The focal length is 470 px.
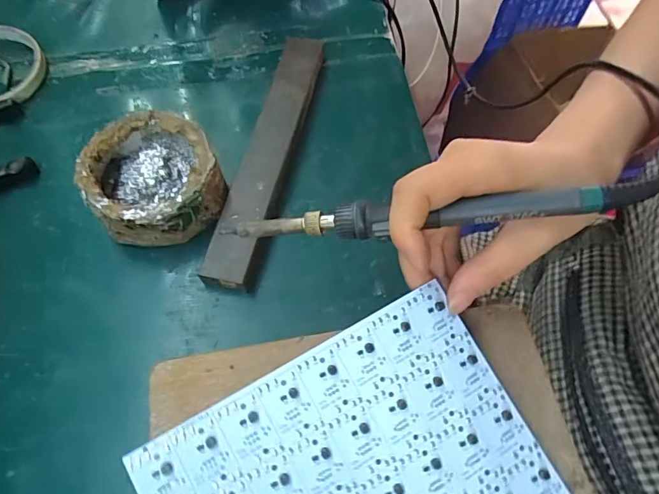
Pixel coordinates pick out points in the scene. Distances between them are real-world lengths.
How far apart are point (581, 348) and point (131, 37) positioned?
41.5cm

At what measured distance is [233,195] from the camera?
305 millimetres

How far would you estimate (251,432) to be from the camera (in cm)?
21.2

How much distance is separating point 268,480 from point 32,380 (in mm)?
157

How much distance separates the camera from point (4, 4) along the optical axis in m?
0.404

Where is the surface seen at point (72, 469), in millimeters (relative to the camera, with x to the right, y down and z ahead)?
(-137, 119, 244)

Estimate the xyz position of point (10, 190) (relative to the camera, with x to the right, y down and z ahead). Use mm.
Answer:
(-225, -40, 321)

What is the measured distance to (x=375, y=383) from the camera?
0.226 m

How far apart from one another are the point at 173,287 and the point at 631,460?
0.280 meters

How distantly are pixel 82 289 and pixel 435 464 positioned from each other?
229mm

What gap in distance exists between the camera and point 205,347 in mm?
274

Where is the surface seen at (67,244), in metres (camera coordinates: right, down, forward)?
(-0.175, -0.002, 0.305)

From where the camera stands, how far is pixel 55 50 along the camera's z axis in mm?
382

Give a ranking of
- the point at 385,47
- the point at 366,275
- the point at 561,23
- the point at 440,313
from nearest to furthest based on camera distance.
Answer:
the point at 440,313 → the point at 366,275 → the point at 385,47 → the point at 561,23

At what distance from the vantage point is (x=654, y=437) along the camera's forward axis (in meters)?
0.261

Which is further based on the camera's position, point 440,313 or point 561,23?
point 561,23

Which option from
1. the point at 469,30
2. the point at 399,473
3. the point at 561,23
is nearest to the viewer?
the point at 399,473

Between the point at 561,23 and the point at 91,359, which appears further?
the point at 561,23

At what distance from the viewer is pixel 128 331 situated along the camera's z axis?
0.279 m

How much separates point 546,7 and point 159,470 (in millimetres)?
1294

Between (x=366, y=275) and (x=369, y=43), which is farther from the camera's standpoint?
(x=369, y=43)

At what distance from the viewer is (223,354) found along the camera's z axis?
0.859ft

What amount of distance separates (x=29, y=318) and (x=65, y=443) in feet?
0.264
